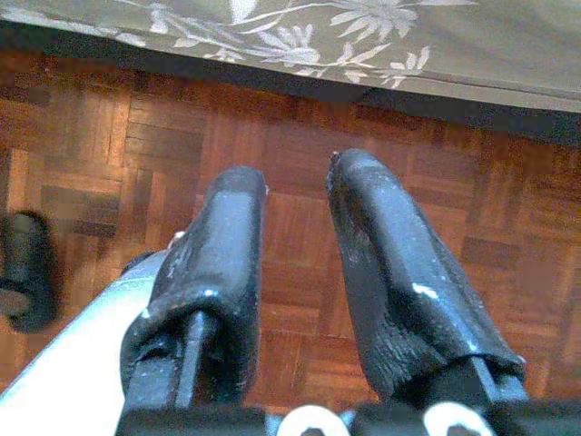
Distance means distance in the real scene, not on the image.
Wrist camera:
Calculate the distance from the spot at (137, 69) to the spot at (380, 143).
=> Approximately 443 millimeters
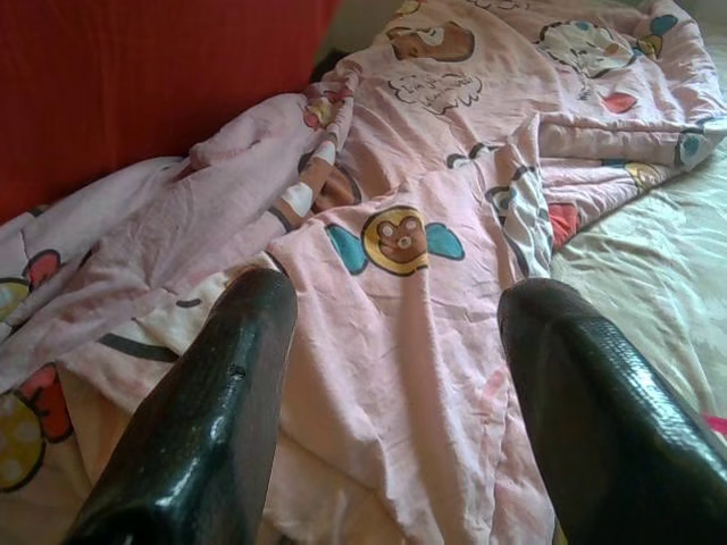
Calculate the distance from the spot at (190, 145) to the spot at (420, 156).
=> Approximately 288 millimeters
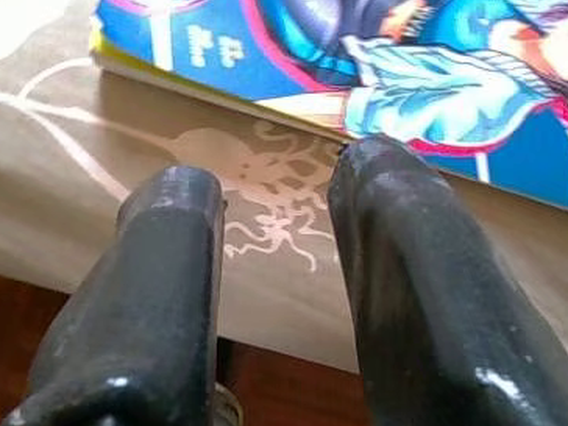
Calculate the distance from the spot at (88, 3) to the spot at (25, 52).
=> Approximately 28 millimeters
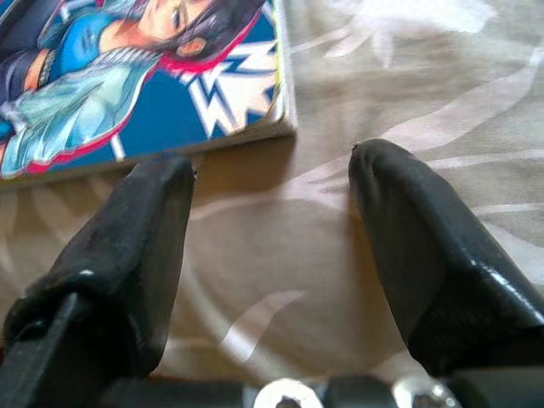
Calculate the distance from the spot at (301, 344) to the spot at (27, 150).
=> Approximately 128 millimeters
